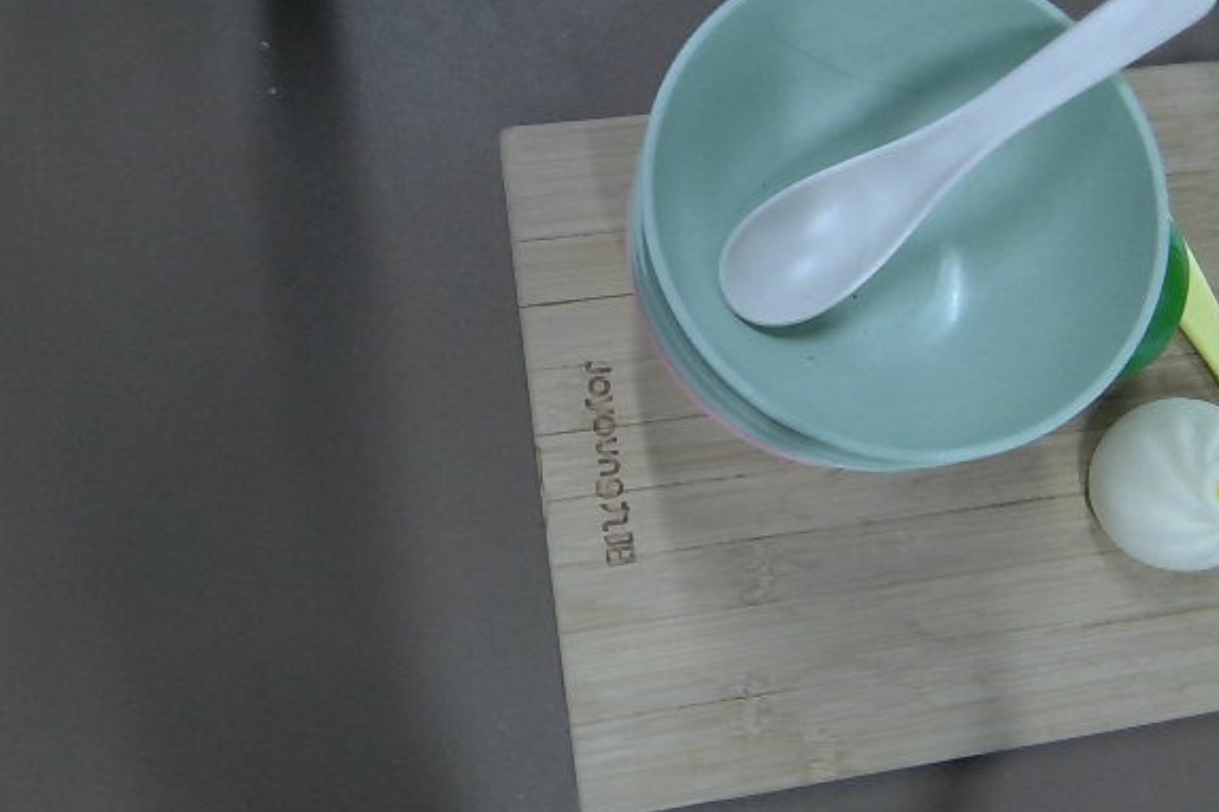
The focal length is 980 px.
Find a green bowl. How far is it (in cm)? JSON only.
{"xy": [1009, 311], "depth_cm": 28.5}
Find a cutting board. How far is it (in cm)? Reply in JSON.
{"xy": [777, 623], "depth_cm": 34.1}
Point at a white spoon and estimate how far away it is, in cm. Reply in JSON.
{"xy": [828, 230], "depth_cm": 28.2}
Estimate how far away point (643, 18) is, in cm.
36.4
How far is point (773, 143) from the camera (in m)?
0.298
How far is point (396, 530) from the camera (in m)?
0.338
